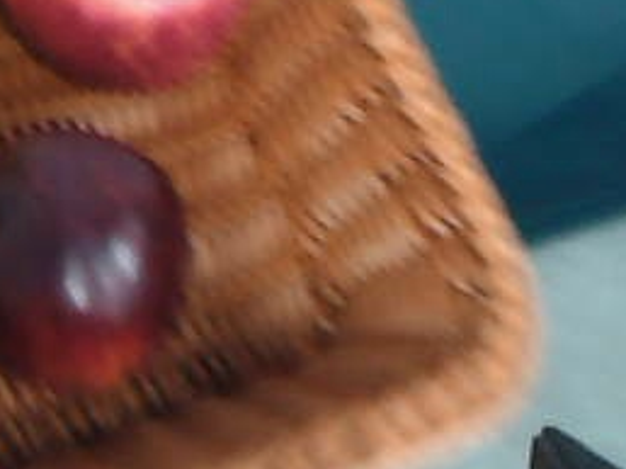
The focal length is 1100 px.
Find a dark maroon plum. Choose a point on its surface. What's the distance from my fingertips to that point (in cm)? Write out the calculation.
Where the fingertips would meet: at (238, 466), depth ≈ 12.3 cm
Dark maroon plum: at (74, 249), depth ≈ 24.2 cm
Forward = object depth − fingertip depth = 24.2 − 12.3 = 11.9 cm
Right of the fingertips ≈ -3.5 cm
Down from the fingertips ≈ -1.9 cm
Distance = √(forward² + right² + down²) = √(11.9² + (-3.5)² + (-1.9)²) = 12.5 cm
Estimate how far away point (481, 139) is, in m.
0.354
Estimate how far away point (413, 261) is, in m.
0.287
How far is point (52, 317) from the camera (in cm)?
24.5
